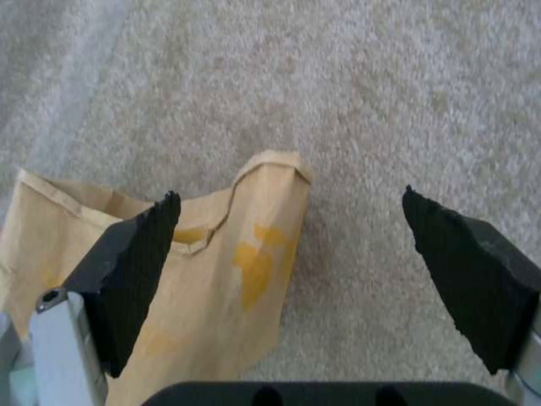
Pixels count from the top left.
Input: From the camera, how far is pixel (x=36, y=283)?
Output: 14.1 cm
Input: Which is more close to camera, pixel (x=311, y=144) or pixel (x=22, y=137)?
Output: Pixel (x=311, y=144)
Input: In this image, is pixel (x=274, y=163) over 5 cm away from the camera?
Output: Yep
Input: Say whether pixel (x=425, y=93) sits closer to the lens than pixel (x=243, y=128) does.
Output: Yep
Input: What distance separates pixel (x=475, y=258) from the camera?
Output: 8.4 cm
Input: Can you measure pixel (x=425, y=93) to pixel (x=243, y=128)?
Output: 12.7 cm
